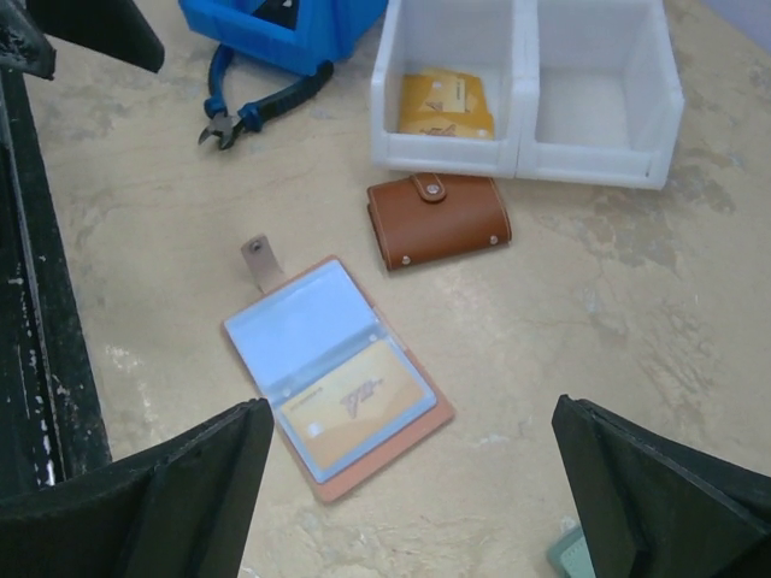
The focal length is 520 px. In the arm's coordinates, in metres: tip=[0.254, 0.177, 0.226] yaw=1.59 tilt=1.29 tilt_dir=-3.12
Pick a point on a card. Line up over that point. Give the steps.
Card: at (368, 397)
Where the gripper would land: (417, 532)
Gap right in the picture ≈ -0.033 m
Gap up in the picture ≈ 0.084 m
Picture right, in the arm's axes = (cos(yaw), sin(yaw)) = (cos(1.59), sin(1.59)) = (-0.019, 1.000)
Picture up, in the arm's axes = (-sin(yaw), cos(yaw)) = (-1.000, -0.019)
Move = gap right × picture right + gap up × picture up = -0.033 × (-0.019, 1.000) + 0.084 × (-1.000, -0.019) = (-0.083, -0.035) m
Target = tip + move = (0.254, 0.177) + (-0.083, -0.035) = (0.171, 0.142) m
Length of the move = √((-0.083)² + (-0.035)²) = 0.090 m
Lined up before moving (within 0.02 m)? 0.090 ≥ 0.02, so no
